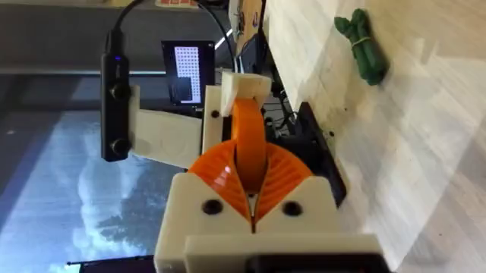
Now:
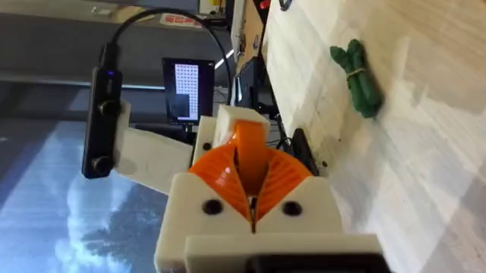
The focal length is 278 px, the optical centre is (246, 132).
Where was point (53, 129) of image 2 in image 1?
[58, 119]
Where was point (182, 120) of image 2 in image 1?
[185, 103]
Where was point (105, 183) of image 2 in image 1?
[114, 170]
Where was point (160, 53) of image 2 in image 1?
[159, 36]
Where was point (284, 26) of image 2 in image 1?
[285, 1]
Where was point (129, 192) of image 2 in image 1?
[138, 178]
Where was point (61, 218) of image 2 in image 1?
[74, 206]
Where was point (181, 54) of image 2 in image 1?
[179, 37]
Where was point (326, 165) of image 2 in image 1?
[333, 135]
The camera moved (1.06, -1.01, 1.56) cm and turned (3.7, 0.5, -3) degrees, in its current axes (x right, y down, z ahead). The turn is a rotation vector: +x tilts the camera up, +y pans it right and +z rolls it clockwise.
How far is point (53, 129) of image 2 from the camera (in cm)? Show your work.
Match in image 1: (58, 119)
Lens distortion: small
Corrected for the turn = (58, 119) rotated by (-3.7, -0.5, 3) degrees = (55, 127)
Disparity in x = 55 − 53 = 2 px, too small to triangulate
Depth ≈ 280.7 cm
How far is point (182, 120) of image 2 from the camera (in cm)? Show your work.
Match in image 1: (185, 103)
Lens distortion: small
Corrected for the turn = (185, 103) rotated by (-3.7, -0.5, 3) degrees = (184, 118)
Disparity in x = 184 − 182 = 2 px, too small to triangulate
Depth ≈ 227.1 cm
